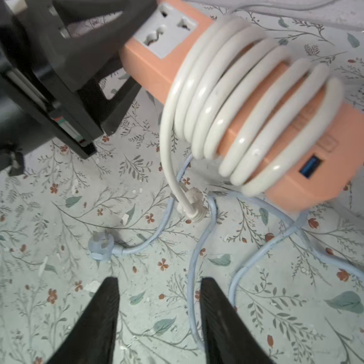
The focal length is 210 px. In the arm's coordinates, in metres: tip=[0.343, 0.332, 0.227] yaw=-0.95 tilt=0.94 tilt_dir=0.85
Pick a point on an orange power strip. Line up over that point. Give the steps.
Orange power strip: pixel (345, 136)
Where the gripper would land: (207, 281)
Offset right in the image ≈ 0.089 m
Offset up in the image ≈ 0.061 m
Image right, in the arm's axes = (cos(yaw), sin(yaw)) = (cos(-0.95), sin(-0.95)) = (0.582, -0.813)
Image up, in the arm's axes = (-sin(yaw), cos(yaw)) = (0.813, 0.582)
Move = offset right × image right + offset up × image up = 0.089 × (0.582, -0.813) + 0.061 × (0.813, 0.582) = (0.101, -0.037) m
New position = tip + move = (0.343, 0.332) + (0.101, -0.037) = (0.444, 0.295) m
Length of the move = √(0.101² + (-0.037)²) = 0.108 m
Lined up before moving (within 0.02 m)? 0.108 ≥ 0.02, so no
